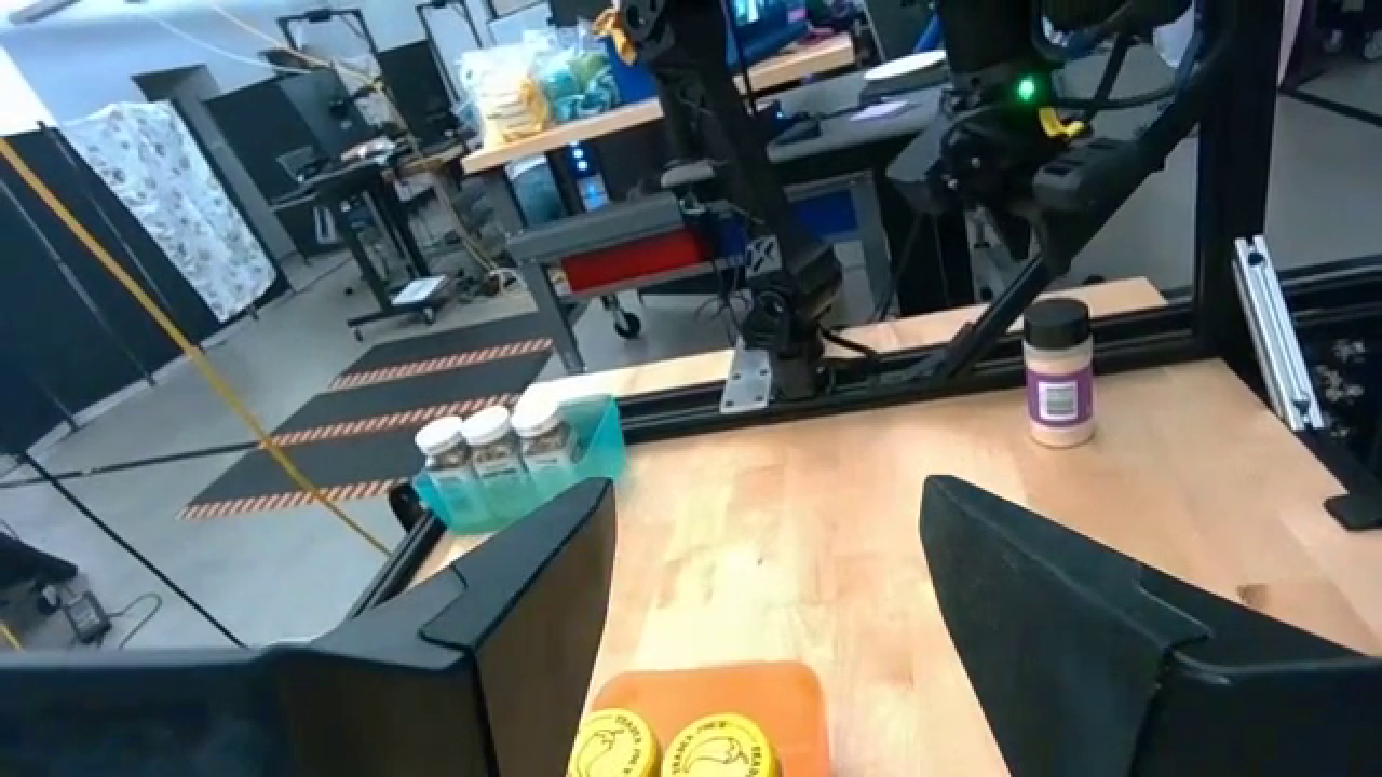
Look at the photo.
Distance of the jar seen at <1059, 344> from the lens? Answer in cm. It's roughly 51.3 centimeters from the lens.
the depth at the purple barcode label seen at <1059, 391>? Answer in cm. 52.9 centimeters.
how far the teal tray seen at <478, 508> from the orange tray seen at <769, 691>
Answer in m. ~0.387 meters
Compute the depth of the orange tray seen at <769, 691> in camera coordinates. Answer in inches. The orange tray seen at <769, 691> sits about 14.6 inches away.
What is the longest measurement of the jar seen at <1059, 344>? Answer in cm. I'd guess 11.6 centimeters.
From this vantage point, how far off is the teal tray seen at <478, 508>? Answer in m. 0.665 meters, roughly.
